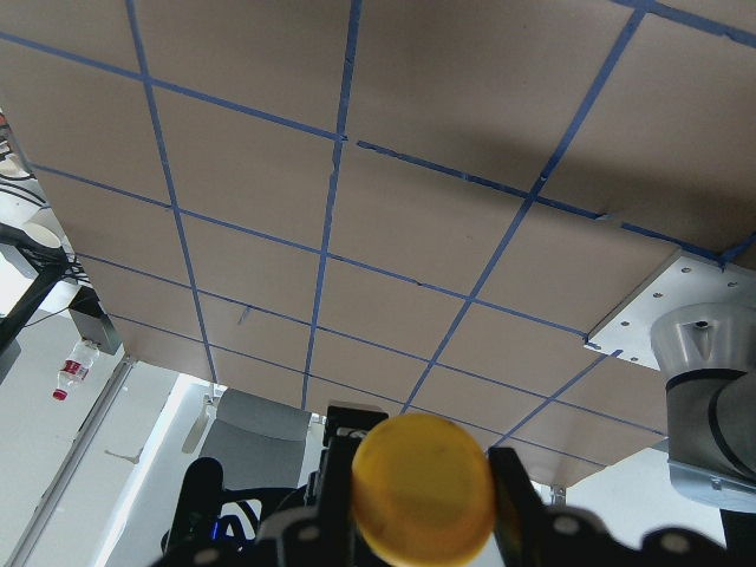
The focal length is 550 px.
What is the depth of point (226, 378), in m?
1.404
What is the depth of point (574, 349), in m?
0.899
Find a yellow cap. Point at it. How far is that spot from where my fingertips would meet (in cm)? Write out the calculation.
Where the fingertips would meet: pixel (420, 481), depth ≈ 16.0 cm
Yellow cap: pixel (423, 507), depth ≈ 13.2 cm
Ahead = object depth − fingertip depth = 13.2 − 16.0 = -2.8 cm
Right of the fingertips ≈ -0.1 cm
Down from the fingertips ≈ -0.4 cm
Straight-line distance = √(ahead² + right² + down²) = √((-2.8)² + (-0.1)² + (-0.4)²) = 2.8 cm
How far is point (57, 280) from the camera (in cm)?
121.9
